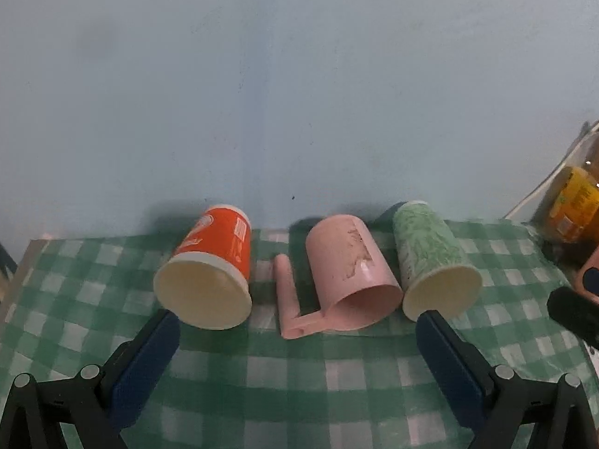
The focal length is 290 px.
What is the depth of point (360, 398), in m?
0.213
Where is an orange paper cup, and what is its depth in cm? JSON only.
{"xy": [201, 284], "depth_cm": 22.0}
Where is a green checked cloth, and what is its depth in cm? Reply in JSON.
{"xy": [258, 425], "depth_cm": 19.1}
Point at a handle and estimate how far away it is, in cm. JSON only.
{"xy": [294, 324], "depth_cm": 24.3}
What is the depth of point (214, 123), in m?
0.258
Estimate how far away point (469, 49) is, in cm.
21.5
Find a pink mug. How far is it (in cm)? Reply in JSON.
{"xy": [353, 253], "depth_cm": 24.5}
